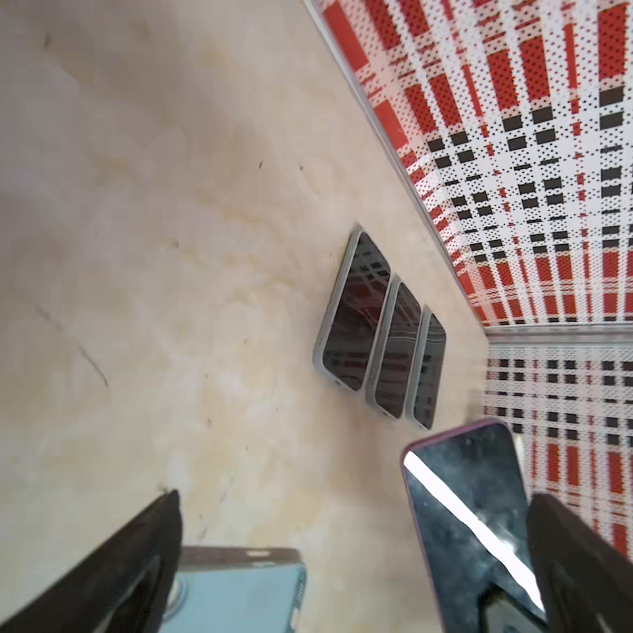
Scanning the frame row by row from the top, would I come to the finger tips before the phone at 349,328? no
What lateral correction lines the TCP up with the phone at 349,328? 0.2 centimeters to the left
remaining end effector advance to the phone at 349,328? 24.2 centimeters
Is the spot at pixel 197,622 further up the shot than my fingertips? no
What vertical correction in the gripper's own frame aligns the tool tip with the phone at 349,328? 7.9 centimeters down
